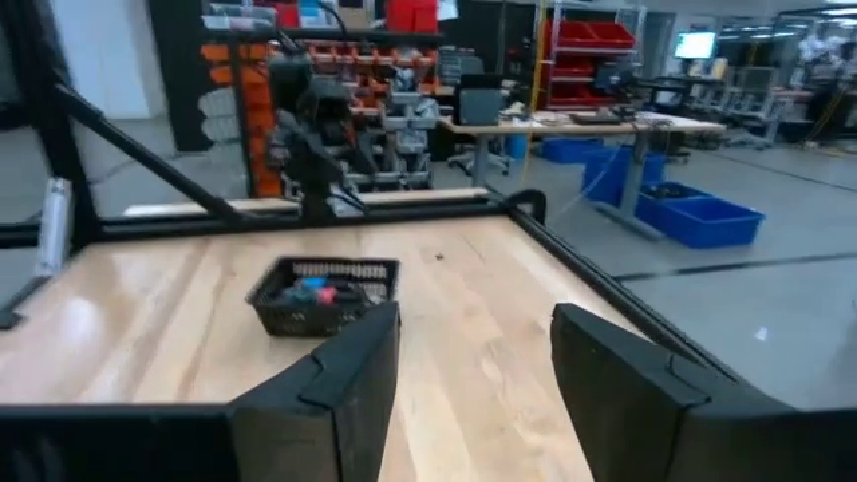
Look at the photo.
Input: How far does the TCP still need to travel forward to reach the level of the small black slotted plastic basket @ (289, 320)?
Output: About 31.1 cm
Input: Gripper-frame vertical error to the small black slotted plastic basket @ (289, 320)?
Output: Down 18.6 cm
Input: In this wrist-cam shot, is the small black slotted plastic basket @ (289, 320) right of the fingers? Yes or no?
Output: No
